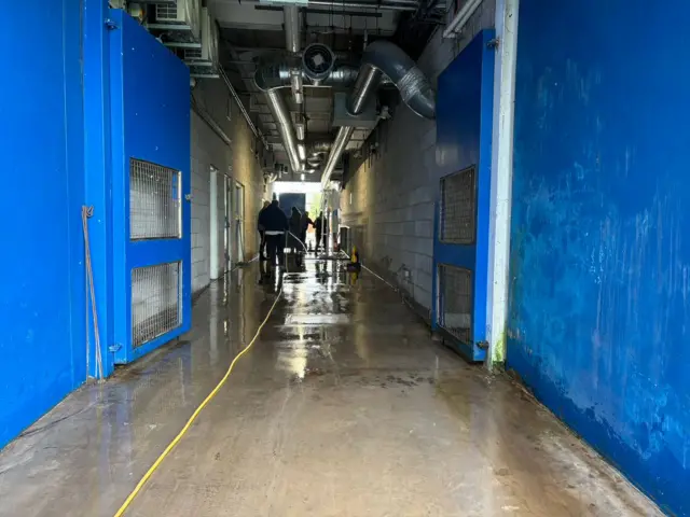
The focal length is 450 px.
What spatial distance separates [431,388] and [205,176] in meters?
5.63

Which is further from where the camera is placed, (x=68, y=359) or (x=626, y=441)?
(x=68, y=359)

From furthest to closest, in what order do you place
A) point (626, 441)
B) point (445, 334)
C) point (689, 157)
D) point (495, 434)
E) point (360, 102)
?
point (360, 102), point (445, 334), point (495, 434), point (626, 441), point (689, 157)

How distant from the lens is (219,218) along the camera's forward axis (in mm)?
8594

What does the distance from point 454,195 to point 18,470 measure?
363cm

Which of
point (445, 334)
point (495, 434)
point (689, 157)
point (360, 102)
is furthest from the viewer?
point (360, 102)

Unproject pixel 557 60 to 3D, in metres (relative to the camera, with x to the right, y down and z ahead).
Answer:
(1.28, -1.19, 2.68)

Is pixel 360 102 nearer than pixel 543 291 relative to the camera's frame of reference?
No

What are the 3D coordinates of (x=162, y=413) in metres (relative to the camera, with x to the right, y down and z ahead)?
(-1.09, 0.92, 2.67)

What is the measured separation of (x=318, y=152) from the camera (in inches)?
603

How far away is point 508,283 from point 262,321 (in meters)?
2.87

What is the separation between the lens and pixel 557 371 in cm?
265

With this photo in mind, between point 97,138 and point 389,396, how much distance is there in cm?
266

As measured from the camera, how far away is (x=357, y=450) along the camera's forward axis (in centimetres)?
226

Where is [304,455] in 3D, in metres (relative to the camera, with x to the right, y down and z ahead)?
(-0.20, 0.97, 2.21)

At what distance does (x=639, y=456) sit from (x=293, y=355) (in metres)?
2.58

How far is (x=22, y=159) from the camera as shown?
2.33 metres

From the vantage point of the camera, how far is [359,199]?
12688mm

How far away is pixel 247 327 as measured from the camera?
15.9 feet

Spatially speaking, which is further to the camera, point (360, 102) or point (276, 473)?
point (360, 102)

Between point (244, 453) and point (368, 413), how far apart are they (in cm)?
81

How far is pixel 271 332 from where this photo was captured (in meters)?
4.67

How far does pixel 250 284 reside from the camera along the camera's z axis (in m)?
8.13
